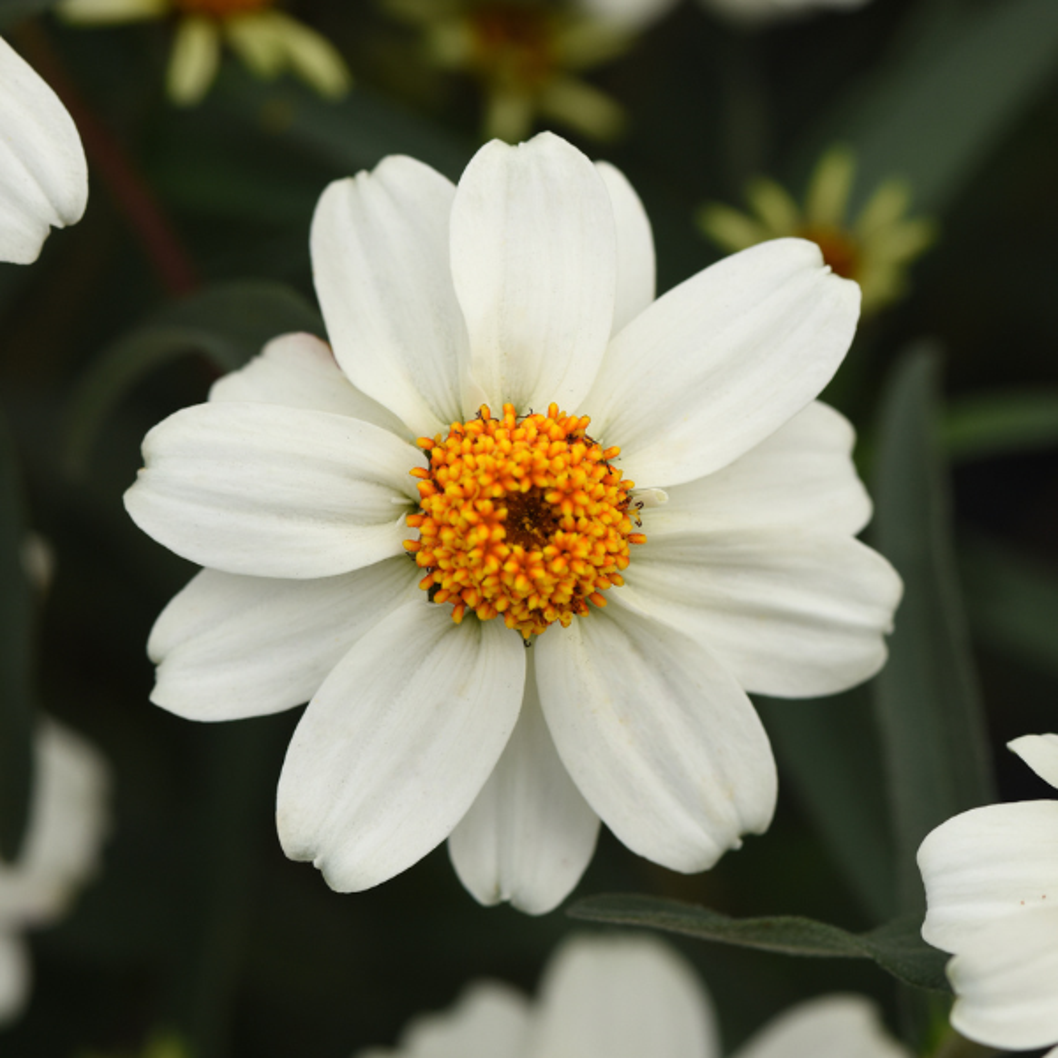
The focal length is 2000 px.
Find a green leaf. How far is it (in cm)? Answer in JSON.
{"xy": [926, 628], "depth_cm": 12.8}
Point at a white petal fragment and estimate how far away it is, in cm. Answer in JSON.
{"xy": [274, 489], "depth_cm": 10.4}
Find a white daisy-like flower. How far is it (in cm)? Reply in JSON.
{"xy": [522, 531], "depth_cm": 10.9}
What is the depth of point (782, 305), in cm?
10.8
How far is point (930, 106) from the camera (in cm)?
16.8
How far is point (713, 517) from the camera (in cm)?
11.1
